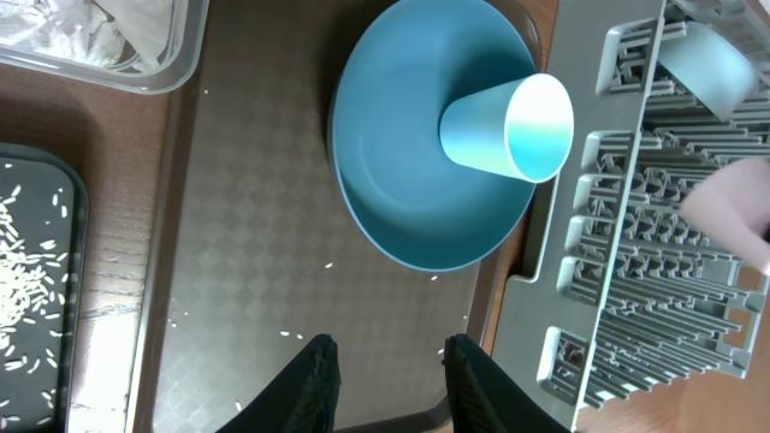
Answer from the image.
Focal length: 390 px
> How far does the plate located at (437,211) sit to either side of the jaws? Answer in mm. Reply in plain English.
With respect to the gripper tips, the lateral displacement of the plate located at (437,211) is 44 mm to the right.
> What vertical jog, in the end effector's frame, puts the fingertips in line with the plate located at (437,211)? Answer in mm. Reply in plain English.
For the arm to point straight at the plate located at (437,211), its up/down shift in the end effector's frame is 75 mm down.
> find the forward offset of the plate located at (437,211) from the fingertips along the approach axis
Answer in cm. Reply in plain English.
The along-axis distance from the fingertips to the plate located at (437,211) works out to 24.1 cm.
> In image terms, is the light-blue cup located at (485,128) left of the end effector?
no
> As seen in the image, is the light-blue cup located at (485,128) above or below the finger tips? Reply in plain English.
In the image, the light-blue cup located at (485,128) is above the finger tips.
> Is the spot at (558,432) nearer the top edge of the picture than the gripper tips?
No.
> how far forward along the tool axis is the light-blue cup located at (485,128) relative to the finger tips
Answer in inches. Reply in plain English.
The axial distance from the jaws to the light-blue cup located at (485,128) is 8.0 in.
